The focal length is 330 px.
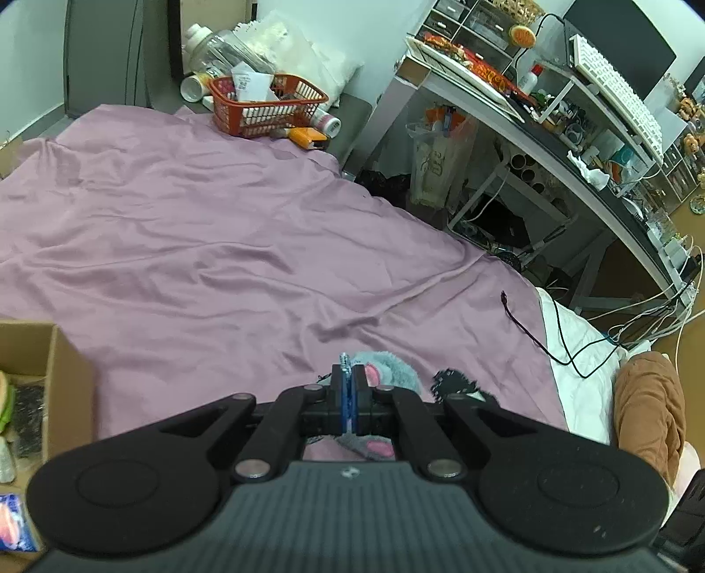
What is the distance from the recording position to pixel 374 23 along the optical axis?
0.642 m

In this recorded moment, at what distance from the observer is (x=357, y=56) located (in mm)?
731

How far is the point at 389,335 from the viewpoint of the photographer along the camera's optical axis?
0.369 meters

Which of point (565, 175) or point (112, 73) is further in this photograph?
point (112, 73)

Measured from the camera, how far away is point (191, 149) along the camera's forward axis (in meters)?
0.411

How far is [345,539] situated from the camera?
42 mm

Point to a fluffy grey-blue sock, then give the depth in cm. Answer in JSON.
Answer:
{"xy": [388, 373], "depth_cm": 28.4}

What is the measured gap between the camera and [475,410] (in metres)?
0.084

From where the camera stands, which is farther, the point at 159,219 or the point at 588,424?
the point at 588,424

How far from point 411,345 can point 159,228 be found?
32.4cm

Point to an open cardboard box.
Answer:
(31, 347)

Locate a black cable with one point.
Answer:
[538, 343]

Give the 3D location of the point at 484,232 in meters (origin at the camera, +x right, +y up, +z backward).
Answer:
(0.393, 0.182, -0.888)

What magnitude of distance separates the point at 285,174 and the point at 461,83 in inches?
11.46

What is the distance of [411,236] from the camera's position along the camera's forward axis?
47.1 centimetres

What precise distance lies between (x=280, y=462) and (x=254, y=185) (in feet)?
1.386

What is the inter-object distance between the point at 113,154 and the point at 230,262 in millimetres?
261

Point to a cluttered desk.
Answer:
(528, 118)

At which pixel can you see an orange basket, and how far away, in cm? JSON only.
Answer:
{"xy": [264, 108], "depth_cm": 47.3}

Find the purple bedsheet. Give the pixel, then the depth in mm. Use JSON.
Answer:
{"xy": [220, 246], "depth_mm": 341}

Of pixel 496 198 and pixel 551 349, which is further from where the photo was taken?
pixel 496 198

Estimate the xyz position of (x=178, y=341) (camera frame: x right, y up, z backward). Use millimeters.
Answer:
(-160, -44, -276)

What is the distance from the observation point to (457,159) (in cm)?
73.3
